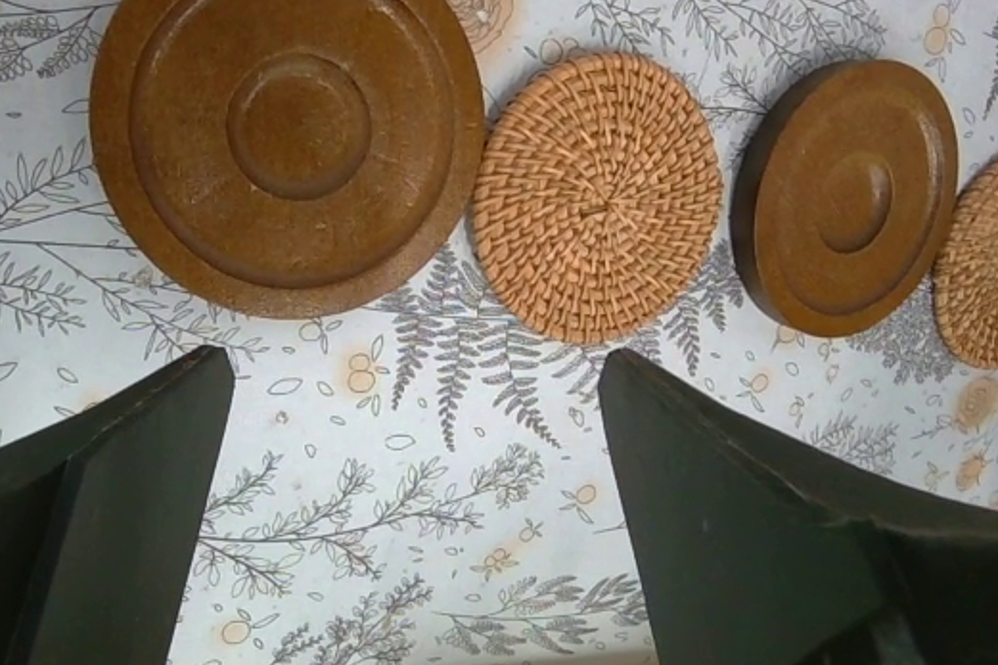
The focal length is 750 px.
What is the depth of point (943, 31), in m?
0.300
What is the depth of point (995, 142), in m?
0.327
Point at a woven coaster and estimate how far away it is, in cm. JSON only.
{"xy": [600, 175], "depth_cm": 24.9}
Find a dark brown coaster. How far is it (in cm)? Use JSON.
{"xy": [288, 92], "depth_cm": 20.6}
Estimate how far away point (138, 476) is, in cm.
10.3
